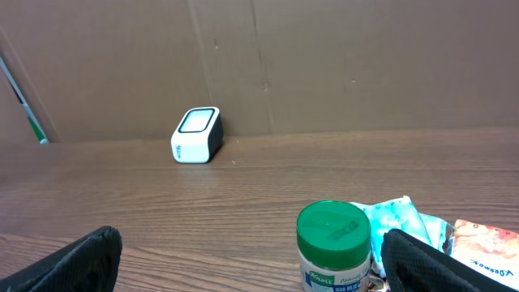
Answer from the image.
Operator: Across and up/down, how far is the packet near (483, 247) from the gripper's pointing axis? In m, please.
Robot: Right by 0.221 m, down by 0.127 m.
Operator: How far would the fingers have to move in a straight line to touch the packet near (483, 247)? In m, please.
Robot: 0.282 m.
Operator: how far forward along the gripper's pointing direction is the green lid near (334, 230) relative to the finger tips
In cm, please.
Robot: 10.7 cm.
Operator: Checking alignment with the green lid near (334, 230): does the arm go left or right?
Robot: Right.
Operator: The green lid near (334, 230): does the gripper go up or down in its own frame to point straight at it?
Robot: Down.
